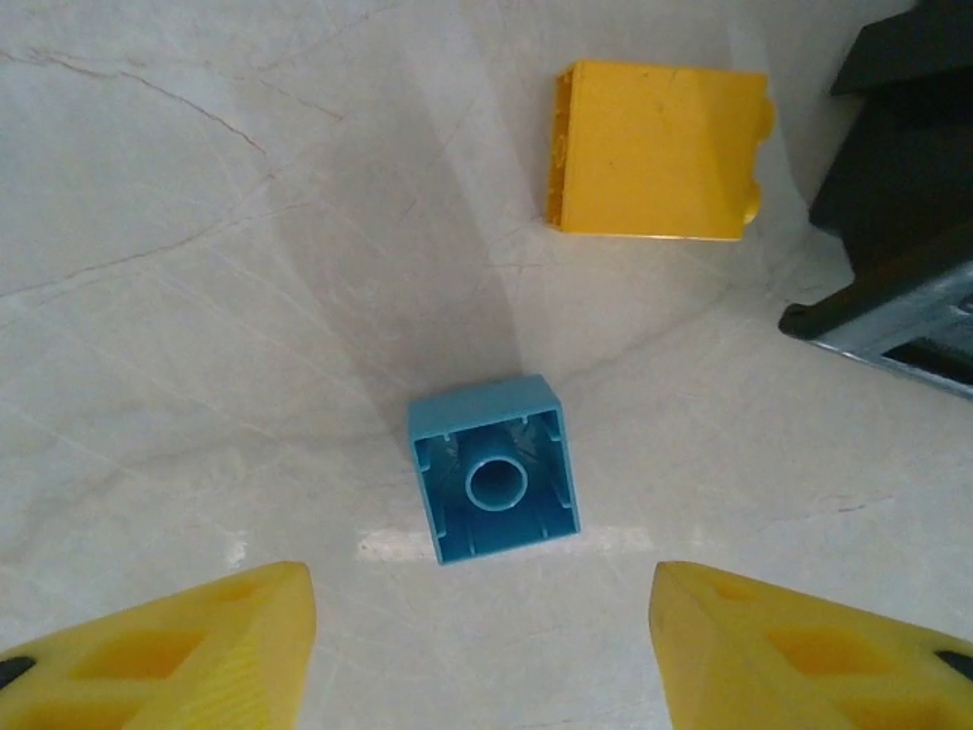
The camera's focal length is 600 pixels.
Prompt: Would cropping away the left half of this picture keep the yellow lego @ <654, 149> in view?
[A] no
[B] yes
Response: B

Prompt: To centre the yellow lego @ <654, 149>, which direction would be counterproductive to pan, left or right?
[A] left
[B] right
Response: A

